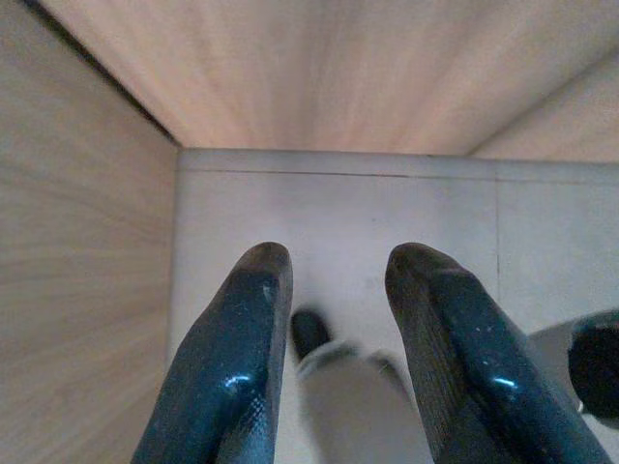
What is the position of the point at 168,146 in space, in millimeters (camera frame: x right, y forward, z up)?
(-224, 614, 132)

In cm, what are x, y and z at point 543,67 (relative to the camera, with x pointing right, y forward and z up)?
(21.6, 36.3, 15.2)

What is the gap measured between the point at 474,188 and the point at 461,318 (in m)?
0.685

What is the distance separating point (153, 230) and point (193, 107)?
19.5cm

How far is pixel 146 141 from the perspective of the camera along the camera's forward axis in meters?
0.523

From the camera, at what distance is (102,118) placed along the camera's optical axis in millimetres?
404

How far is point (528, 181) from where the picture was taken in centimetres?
69.3

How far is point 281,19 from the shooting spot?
30.5cm

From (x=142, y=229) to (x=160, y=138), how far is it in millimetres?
142

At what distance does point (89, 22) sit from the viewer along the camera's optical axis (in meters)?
0.314

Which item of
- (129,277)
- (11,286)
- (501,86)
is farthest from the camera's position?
(129,277)

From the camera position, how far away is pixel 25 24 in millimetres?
293

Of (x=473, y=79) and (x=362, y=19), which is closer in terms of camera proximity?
(x=362, y=19)

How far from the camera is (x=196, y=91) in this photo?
1.440 ft

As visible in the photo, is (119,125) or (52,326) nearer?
(52,326)

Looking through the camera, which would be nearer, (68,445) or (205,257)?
(68,445)

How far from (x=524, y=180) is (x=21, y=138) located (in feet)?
2.358

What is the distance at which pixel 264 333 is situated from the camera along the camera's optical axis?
0.061 metres

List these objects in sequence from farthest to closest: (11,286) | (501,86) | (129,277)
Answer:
(129,277) → (501,86) → (11,286)

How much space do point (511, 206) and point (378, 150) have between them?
0.857 feet

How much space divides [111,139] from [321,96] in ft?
0.776

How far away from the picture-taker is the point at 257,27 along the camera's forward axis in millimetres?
316

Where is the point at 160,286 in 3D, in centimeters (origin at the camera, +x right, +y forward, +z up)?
(-23.5, 60.7, -8.7)
